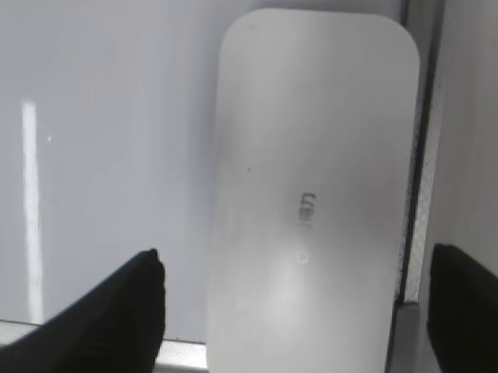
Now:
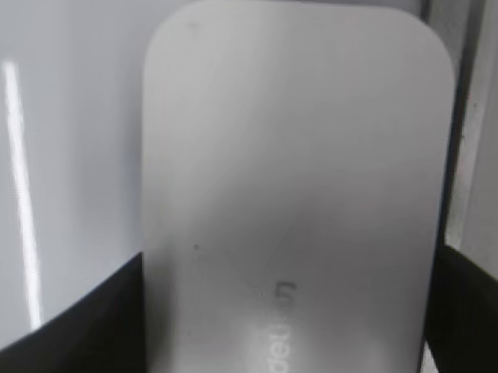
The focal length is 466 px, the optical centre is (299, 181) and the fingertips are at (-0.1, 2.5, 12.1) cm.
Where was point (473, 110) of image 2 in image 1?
[438, 88]
